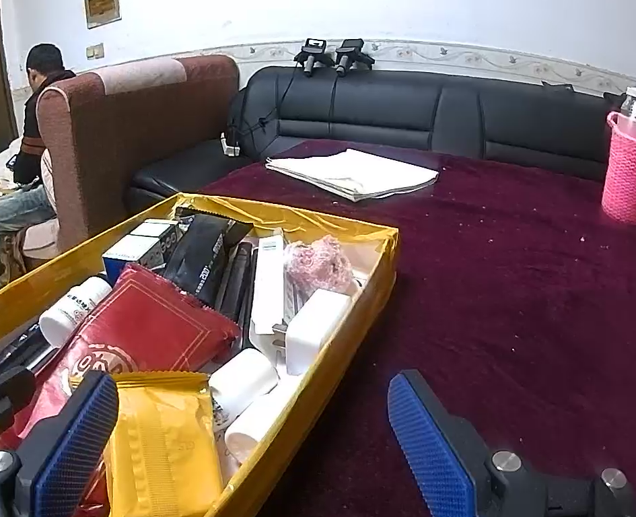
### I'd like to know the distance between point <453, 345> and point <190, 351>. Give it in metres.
0.172 m

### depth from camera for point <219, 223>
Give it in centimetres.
34.5 cm

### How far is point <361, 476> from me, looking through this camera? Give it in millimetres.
183 mm

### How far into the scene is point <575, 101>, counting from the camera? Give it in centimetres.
126.9 cm

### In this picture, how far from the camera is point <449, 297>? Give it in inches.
12.7 in

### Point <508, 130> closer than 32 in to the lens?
nope

